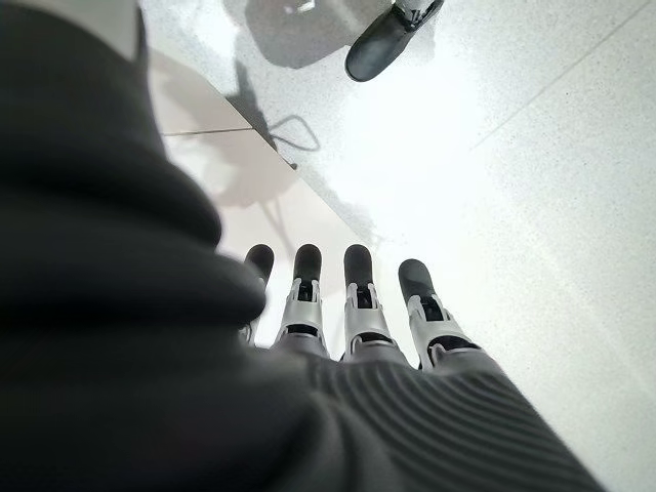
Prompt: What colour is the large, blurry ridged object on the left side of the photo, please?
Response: Black.

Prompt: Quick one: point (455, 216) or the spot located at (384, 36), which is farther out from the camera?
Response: Farther: point (455, 216)

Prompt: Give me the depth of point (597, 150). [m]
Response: Estimated at 0.552 m.

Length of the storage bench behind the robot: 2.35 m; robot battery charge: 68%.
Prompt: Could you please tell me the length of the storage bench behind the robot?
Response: The storage bench behind the robot is 2.35 m long.

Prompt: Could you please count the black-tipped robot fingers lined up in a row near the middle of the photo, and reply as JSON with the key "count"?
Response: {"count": 4}

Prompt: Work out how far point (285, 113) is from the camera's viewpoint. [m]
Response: Its depth is about 0.592 m.

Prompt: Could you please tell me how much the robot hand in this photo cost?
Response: Can't tell from the photo.

